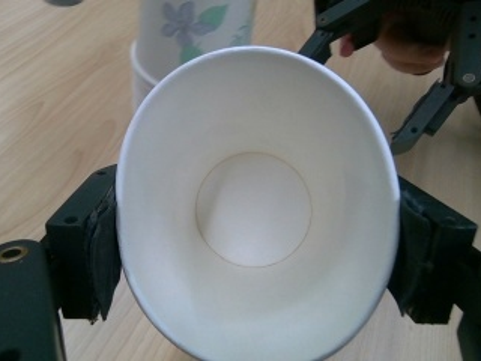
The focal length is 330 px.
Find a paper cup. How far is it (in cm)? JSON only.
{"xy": [188, 27], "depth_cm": 15.5}
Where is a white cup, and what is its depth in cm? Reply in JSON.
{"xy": [259, 193], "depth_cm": 11.8}
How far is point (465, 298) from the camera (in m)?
0.068
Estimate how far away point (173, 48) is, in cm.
16.5
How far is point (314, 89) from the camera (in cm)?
8.7
